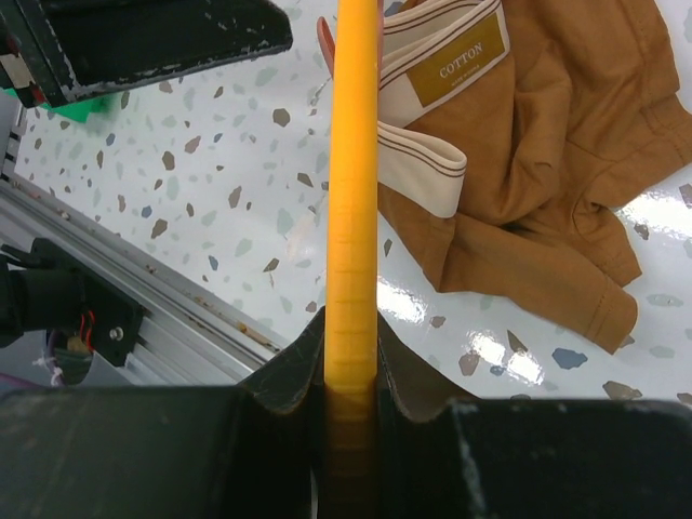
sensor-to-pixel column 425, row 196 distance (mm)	215
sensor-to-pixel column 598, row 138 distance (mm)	240
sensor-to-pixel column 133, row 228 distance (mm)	437
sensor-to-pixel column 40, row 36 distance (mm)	112
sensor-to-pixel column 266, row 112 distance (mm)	360
